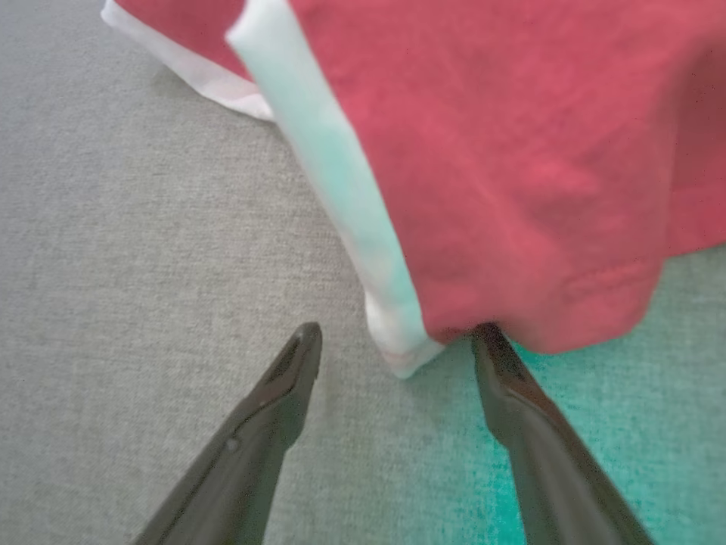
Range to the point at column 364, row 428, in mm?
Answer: 102
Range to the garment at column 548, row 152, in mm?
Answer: 80
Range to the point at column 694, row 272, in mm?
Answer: 98
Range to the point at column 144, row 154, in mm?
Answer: 163
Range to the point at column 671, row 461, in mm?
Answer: 83
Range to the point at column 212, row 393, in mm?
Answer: 116
